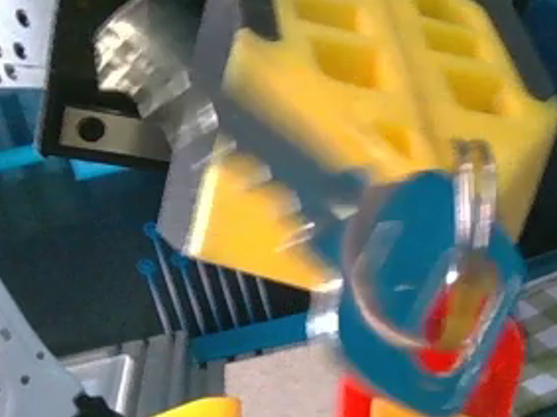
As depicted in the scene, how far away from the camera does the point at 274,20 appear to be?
0.340ft

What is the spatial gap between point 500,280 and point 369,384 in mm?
19

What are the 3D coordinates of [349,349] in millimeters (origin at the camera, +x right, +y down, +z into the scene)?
(8, 15, 84)

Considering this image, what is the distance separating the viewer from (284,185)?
0.097 m

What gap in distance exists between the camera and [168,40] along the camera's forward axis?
0.144m

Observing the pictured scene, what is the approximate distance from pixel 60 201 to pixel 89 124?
0.643 m

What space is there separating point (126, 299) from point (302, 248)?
75.5 cm

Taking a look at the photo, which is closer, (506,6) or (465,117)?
(465,117)

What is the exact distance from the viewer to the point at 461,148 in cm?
9.6

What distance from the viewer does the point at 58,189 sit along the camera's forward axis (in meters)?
0.772

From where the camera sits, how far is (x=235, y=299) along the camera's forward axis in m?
0.835

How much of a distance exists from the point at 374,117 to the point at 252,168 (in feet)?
0.055

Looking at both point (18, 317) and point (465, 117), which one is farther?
point (18, 317)

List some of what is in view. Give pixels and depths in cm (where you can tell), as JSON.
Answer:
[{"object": "keys", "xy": [408, 282], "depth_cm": 8.7}, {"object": "red tag", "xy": [498, 378]}]

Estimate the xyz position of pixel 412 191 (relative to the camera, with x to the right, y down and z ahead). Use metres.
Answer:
(0.015, -0.002, 0.088)

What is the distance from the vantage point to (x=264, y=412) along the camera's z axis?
0.695 meters

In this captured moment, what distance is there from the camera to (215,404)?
9.0cm

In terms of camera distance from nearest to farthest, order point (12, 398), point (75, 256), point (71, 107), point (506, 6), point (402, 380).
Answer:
point (402, 380)
point (506, 6)
point (71, 107)
point (12, 398)
point (75, 256)
